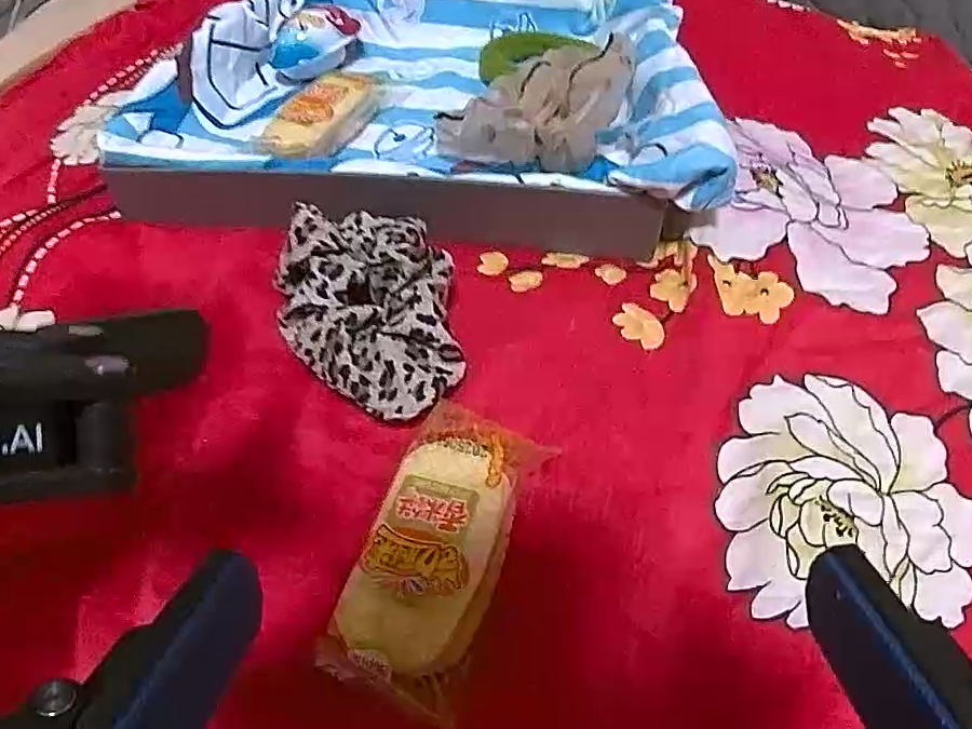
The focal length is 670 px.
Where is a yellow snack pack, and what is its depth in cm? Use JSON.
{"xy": [415, 598], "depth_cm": 17.8}
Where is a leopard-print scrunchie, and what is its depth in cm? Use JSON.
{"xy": [361, 282], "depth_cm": 24.9}
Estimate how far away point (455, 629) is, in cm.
17.4
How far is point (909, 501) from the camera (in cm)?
21.5
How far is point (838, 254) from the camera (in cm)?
29.8
